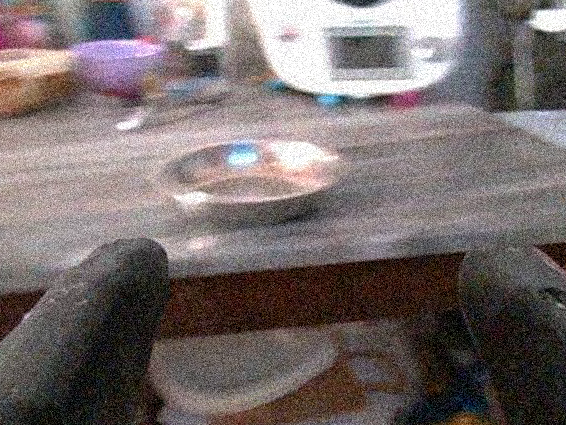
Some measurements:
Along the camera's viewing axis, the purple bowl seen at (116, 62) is 761 millimetres out.
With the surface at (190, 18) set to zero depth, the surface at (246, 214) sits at -520 millimetres.
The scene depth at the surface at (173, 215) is 391 millimetres.
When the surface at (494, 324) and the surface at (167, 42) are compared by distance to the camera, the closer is the surface at (494, 324).
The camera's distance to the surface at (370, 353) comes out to 915 millimetres.
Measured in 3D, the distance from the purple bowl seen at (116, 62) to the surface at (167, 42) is 160 millimetres.
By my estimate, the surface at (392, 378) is 862 millimetres from the camera.
